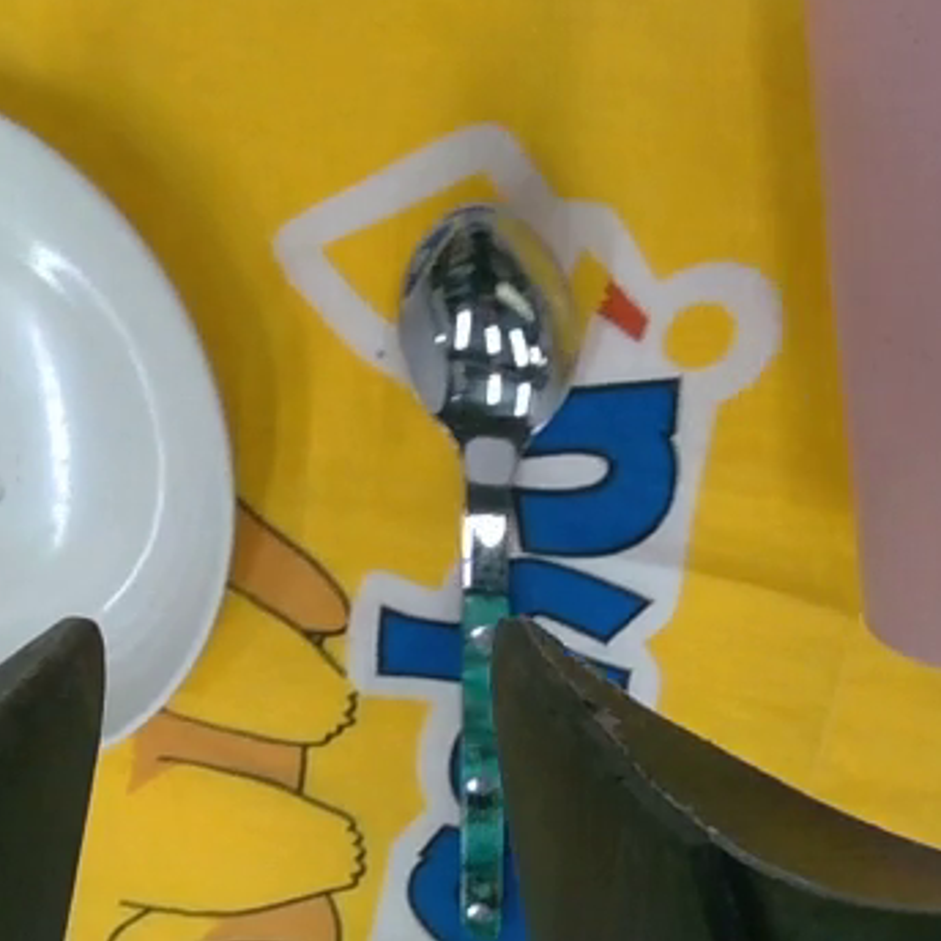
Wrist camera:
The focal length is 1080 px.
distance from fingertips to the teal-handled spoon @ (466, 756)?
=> Roughly 6.2 in
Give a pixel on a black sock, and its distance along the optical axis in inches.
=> I don't see the black sock anywhere in the frame.
